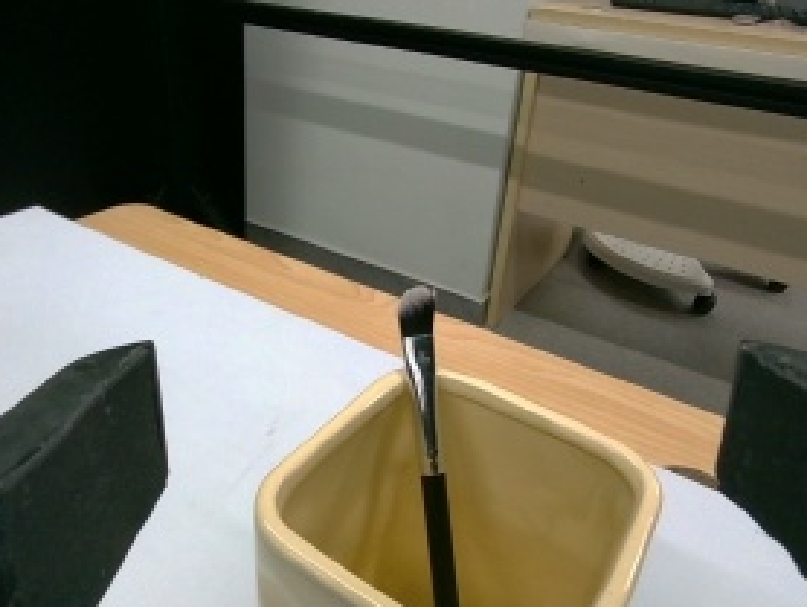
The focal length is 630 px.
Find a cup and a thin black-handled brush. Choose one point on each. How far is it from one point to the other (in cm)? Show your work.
Cup: pixel (552, 492), depth ≈ 18.4 cm
Thin black-handled brush: pixel (416, 306), depth ≈ 18.3 cm
Offset in the image plane ≈ 6.7 cm
Depth offset = 18.4 - 18.3 = 0.1 cm
Straight-line distance = sqrt(offset in the image plane^2 + depth offset^2) = sqrt(6.7^2 + 0.1^2) = 6.7 cm
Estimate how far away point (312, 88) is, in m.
1.573
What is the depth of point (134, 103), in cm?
125.5
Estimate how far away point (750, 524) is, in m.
0.290
